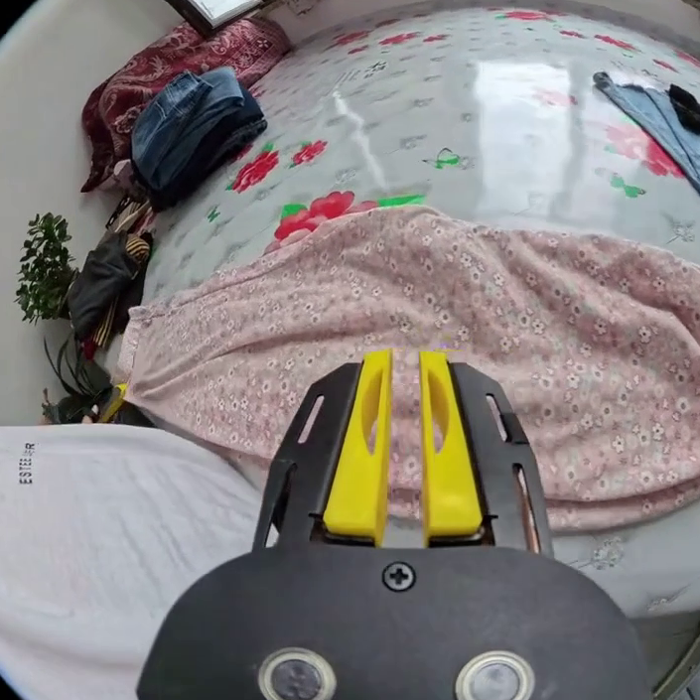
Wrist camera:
the spot at pixel <217, 273> vs the spot at pixel <562, 501> farther - The spot at pixel <217, 273>.
the spot at pixel <283, 172> vs the spot at pixel <210, 194> farther - The spot at pixel <210, 194>.
the spot at pixel <547, 359> vs the spot at pixel <437, 141> farther - The spot at pixel <437, 141>.
depth of the spot at pixel <406, 139> - 0.340 meters.
